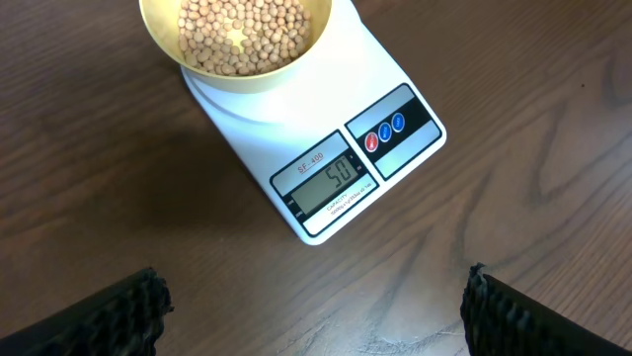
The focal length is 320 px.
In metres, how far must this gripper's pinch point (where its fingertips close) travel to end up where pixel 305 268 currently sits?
0.156

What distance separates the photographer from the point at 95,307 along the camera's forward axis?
0.069 meters

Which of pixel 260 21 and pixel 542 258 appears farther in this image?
pixel 542 258

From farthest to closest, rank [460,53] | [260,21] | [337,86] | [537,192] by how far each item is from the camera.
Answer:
1. [460,53]
2. [537,192]
3. [337,86]
4. [260,21]

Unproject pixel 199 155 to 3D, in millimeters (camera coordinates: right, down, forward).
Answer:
(-95, -19, 256)

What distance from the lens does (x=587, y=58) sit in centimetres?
32.6

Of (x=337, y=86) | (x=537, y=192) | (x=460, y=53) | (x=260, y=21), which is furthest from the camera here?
(x=460, y=53)

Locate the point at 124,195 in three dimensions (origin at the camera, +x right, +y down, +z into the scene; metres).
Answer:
(-0.148, 0.012, 0.242)

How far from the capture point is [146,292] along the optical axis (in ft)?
0.290

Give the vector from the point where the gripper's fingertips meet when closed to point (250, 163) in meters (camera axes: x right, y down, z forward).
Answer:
(-0.050, -0.045, 0.139)

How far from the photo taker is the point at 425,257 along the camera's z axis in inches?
10.23

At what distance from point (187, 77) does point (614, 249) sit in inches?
15.33

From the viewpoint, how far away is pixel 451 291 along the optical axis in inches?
10.10

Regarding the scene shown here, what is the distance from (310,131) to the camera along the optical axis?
24.4 cm

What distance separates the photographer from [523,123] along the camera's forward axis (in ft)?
0.983

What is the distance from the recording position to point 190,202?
247 mm

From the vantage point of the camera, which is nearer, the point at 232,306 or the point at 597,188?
the point at 232,306

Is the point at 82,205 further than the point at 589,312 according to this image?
No

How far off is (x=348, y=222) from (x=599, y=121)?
273 mm

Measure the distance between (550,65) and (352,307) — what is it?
0.305 metres

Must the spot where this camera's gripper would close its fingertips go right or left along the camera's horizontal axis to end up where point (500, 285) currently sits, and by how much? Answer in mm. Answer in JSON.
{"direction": "right", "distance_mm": 49}

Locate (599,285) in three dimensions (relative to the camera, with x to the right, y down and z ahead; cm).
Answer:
(24.1, 9.1, 27.3)

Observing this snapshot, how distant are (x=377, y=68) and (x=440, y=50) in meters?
0.086

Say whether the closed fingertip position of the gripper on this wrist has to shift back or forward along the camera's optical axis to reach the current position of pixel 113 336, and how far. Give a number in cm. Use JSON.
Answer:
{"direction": "back", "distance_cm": 1.9}

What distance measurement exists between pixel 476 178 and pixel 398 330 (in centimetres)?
14.5

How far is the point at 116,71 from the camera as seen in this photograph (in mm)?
262

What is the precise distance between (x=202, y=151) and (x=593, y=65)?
0.392 metres
